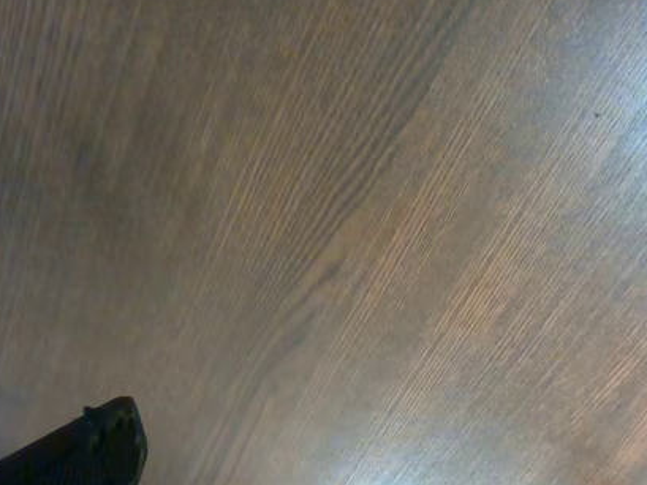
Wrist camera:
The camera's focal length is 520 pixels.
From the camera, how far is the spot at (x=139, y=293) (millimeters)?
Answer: It's roughly 330 millimeters from the lens.
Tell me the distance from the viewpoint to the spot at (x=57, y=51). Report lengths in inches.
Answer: 11.2 inches.
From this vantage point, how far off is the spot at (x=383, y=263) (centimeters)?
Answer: I'd say 29.6 centimeters.
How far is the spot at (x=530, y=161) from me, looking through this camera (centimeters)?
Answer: 26.2 centimeters or so.
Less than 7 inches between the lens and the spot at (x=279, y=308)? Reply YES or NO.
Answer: NO
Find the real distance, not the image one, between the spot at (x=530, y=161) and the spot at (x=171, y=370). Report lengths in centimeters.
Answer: approx 25.7 centimeters
